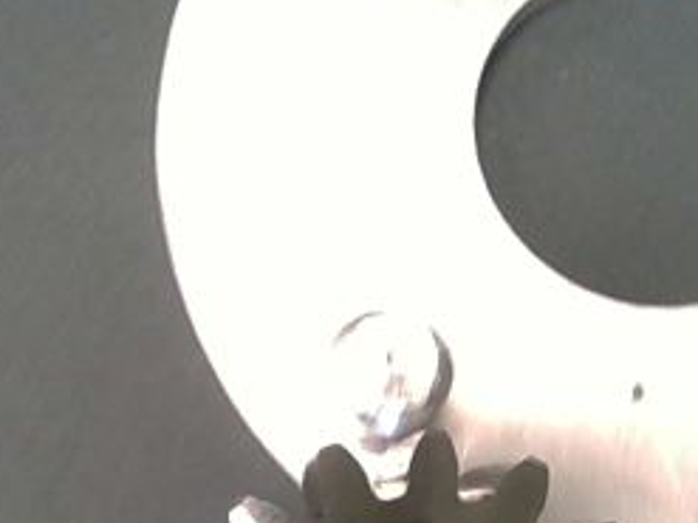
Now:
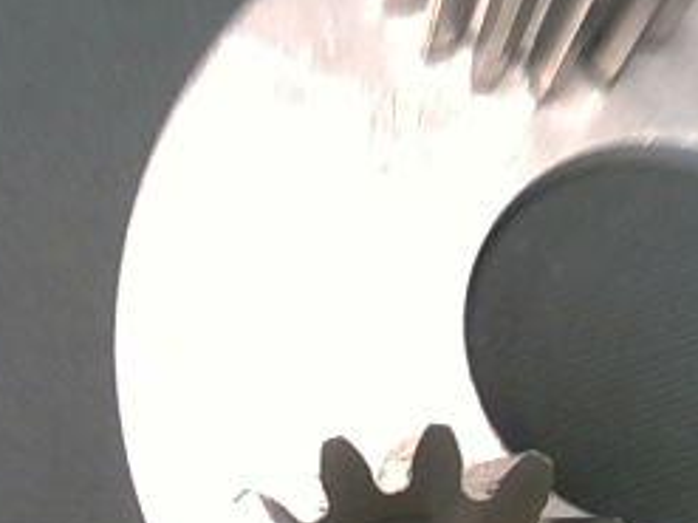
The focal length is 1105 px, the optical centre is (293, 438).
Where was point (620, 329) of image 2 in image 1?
[619, 130]
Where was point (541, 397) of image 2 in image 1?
[544, 189]
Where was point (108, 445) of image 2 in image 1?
[151, 221]
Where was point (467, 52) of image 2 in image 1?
out of view
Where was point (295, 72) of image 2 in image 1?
out of view
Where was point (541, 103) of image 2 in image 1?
out of view
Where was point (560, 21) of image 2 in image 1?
out of view
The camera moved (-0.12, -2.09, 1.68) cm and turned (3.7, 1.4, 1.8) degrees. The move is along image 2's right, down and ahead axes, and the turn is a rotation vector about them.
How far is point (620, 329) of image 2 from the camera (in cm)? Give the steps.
In image 1: (619, 130)
Lens distortion: small
Corrected for the turn = (619, 130) rotated by (-3.7, -1.4, -1.8) degrees = (576, 198)
Shift in y = 198 - 329 = -131 px
Pixels from centre = 198 - 438 = -240 px
Depth = (focal length * move down - pixels from centre * move ahead) / shift = (1105 * (-2.09) - (-240) * 1.68) / (-131) = (-2309.45 - (-403.2)) / (-131) = -1906.25 / (-131) = 14.6 cm
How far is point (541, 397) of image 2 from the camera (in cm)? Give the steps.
In image 1: (544, 189)
Lens distortion: small
Corrected for the turn = (544, 189) rotated by (-3.7, -1.4, -1.8) degrees = (506, 257)
Shift in y = 257 - 397 = -140 px
Pixels from centre = 257 - 438 = -181 px
Depth = (focal length * move down - pixels from centre * move ahead) / shift = (1105 * (-2.09) - (-181) * 1.68) / (-140) = (-2309.45 - (-304.08)) / (-140) = -2005.37 / (-140) = 14.3 cm
